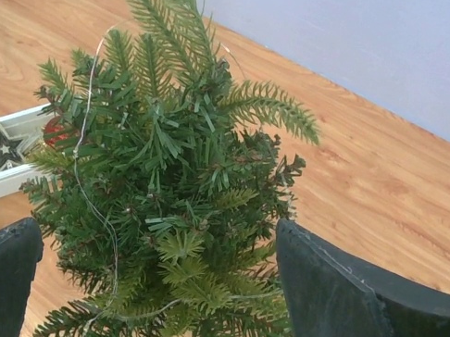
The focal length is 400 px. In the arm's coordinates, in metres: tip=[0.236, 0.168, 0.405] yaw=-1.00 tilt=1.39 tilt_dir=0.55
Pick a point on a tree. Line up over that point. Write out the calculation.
Tree: pixel (161, 197)
Spot straight below the gripper: (153, 276)
Gap right in the image ≈ 0.003 m
Gap up in the image ≈ 0.029 m
Image right, in the arm's axes = (cos(yaw), sin(yaw)) = (cos(-1.00), sin(-1.00)) = (0.540, -0.841)
Image up, in the arm's axes = (-sin(yaw), cos(yaw)) = (0.841, 0.540)
Move = gap right × image right + gap up × image up = 0.003 × (0.540, -0.841) + 0.029 × (0.841, 0.540) = (0.026, 0.013) m
Target = tip + move = (0.236, 0.168) + (0.026, 0.013) = (0.262, 0.181) m
Distance to move = √(0.026² + 0.013²) = 0.029 m
Lined up before moving (within 0.02 m)? 0.029 ≥ 0.02, so no
